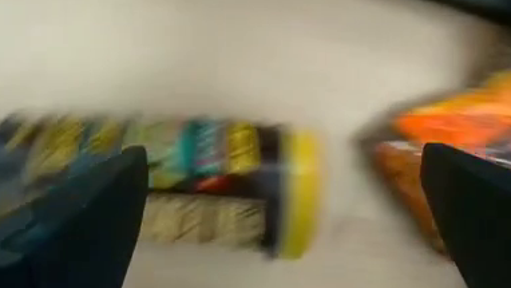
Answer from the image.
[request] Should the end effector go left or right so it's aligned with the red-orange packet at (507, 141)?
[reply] Right.
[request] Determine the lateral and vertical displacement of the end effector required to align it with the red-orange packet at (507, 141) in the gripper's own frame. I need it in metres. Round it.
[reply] Right by 0.10 m, down by 0.02 m.
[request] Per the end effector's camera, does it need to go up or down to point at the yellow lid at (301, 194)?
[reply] Down.
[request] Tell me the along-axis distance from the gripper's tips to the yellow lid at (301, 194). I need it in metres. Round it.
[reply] Roughly 0.04 m.
